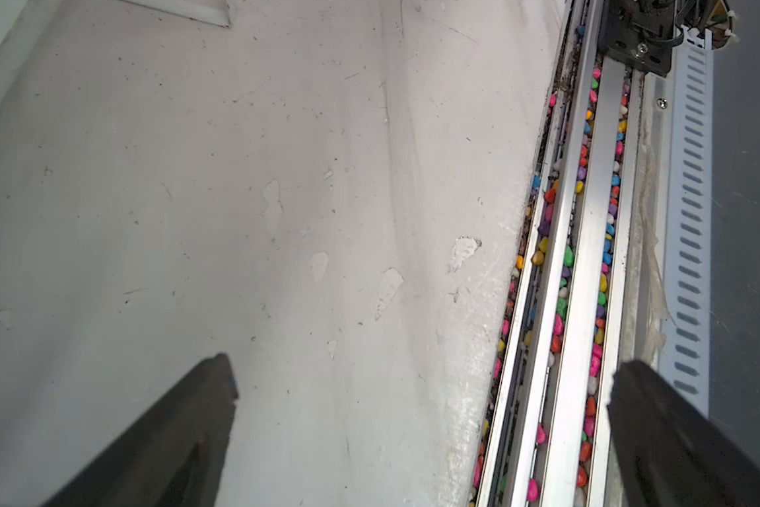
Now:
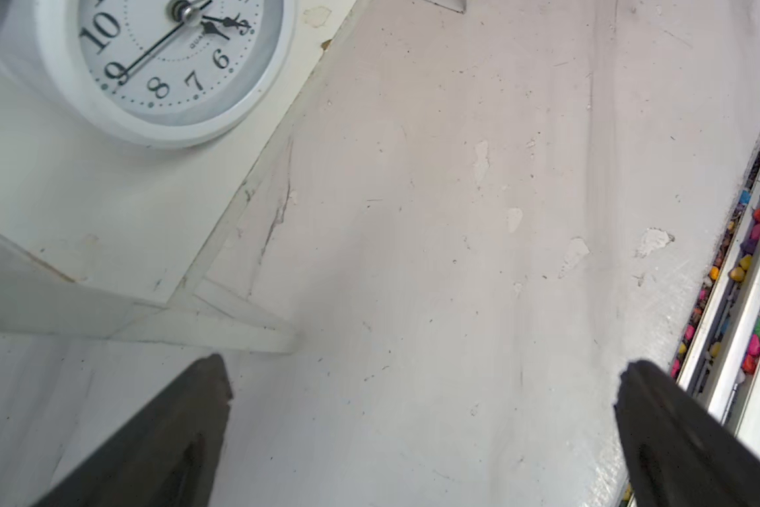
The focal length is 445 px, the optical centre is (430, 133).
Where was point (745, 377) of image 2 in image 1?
[554, 358]
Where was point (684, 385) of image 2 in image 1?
[506, 383]
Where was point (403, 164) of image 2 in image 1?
[170, 234]
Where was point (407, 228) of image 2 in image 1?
[185, 315]
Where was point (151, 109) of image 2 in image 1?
out of view
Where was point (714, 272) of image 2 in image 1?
[519, 262]
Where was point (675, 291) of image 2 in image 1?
[487, 297]
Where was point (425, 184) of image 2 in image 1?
[203, 252]
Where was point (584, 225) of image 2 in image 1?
[395, 252]
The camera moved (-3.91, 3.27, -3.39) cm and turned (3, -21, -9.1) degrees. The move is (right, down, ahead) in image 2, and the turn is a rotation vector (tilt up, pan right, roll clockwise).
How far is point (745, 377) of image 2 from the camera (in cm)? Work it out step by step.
Same point in image 1: (554, 358)
Lens distortion: small, but non-square pixels can throw off triangulation
Estimated depth ≈ 28.4 cm
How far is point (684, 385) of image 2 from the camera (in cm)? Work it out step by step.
Same point in image 1: (506, 383)
Lens distortion: small, but non-square pixels can throw off triangulation
Estimated depth ≈ 28.6 cm
